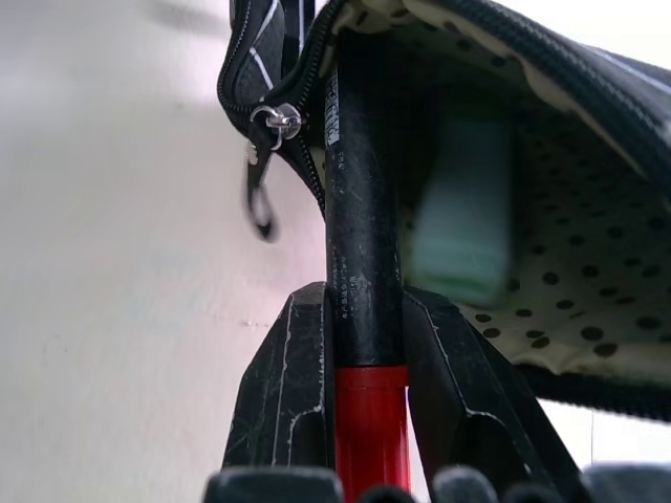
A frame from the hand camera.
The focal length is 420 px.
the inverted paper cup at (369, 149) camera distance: not in the image
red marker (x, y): (361, 315)
